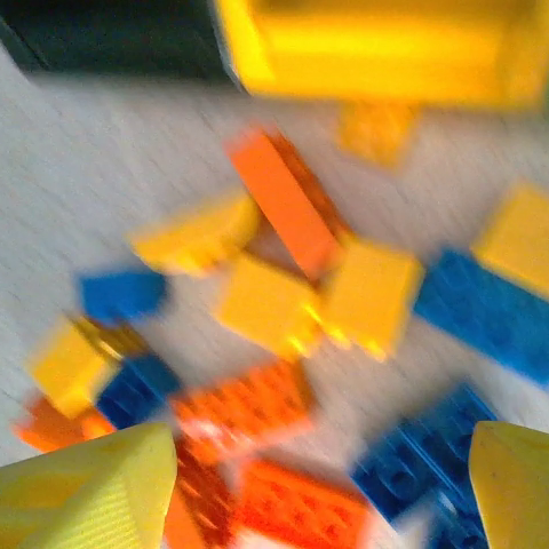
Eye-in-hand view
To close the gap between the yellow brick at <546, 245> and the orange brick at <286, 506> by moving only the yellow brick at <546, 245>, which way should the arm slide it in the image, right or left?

left

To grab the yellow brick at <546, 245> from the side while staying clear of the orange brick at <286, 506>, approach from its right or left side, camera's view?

right

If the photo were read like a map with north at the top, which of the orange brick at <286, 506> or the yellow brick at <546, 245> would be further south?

the orange brick

